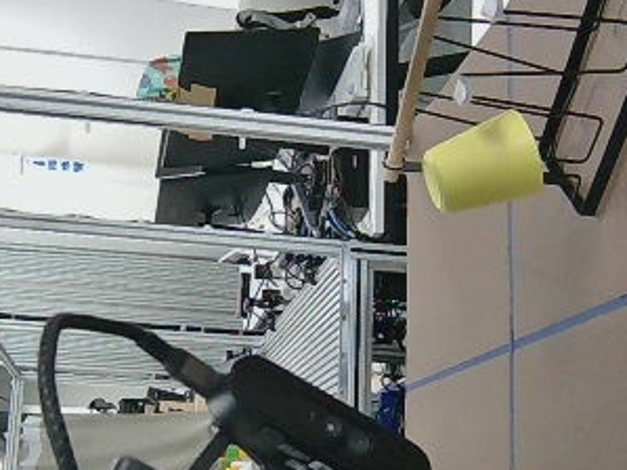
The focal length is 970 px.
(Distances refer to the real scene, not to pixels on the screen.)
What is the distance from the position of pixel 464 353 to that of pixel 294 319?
4.718 ft

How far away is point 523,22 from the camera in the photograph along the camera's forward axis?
1095mm

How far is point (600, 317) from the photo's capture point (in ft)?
2.783

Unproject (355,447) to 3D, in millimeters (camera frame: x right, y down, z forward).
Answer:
(15, 75, 338)

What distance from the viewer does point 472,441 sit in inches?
44.10

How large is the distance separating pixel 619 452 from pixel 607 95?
1.019 feet

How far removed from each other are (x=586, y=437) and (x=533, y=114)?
1.143ft

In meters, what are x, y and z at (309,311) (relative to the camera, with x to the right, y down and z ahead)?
(-0.011, 0.191, 2.414)

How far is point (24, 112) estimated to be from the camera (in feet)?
4.668

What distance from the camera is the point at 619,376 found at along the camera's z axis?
81.0 centimetres

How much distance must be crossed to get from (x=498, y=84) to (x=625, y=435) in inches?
19.66

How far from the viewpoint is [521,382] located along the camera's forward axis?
3.289 ft

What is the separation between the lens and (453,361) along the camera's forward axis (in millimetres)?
1214

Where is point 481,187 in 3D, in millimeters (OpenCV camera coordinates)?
(139, -39, 820)

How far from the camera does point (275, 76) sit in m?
2.460

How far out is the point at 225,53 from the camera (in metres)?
2.416
